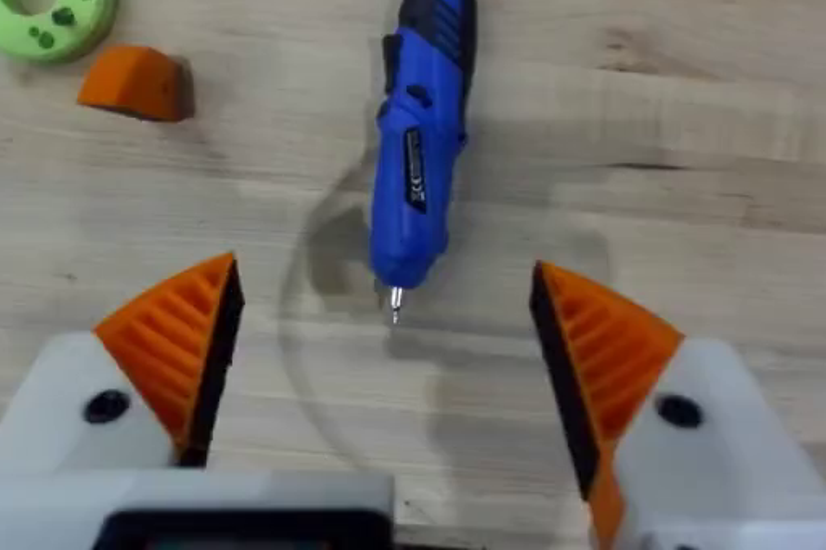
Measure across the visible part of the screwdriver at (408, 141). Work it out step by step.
True span ~ 4.9 cm
Opposite edges: (379, 139), (461, 145)
Apparent span = sqrt((461 - 379)**2 + (145 - 139)**2) = 82 px
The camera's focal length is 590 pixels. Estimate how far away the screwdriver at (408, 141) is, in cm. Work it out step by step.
Depth = focal length * true span / apparent span = 590 * 4.9 / 82 = 35.3 cm
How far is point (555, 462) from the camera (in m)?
0.408
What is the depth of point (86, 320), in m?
0.397
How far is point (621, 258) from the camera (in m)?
0.391
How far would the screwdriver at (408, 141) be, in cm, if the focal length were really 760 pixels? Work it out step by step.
Depth = focal length * true span / apparent span = 760 * 4.9 / 82 = 45.4 cm
